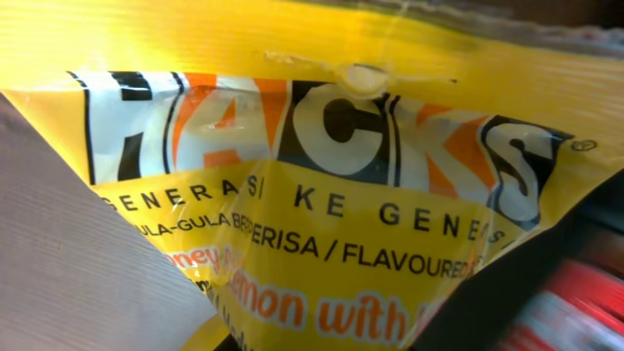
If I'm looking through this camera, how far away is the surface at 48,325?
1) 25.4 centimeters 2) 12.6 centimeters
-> 1
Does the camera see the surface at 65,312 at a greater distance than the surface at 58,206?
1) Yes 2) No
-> 1
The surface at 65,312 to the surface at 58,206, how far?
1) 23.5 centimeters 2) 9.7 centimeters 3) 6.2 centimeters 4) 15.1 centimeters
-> 2
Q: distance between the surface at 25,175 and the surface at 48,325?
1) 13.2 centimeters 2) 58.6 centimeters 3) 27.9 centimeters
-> 1
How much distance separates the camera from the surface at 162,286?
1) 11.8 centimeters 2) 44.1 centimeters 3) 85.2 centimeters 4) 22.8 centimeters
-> 4
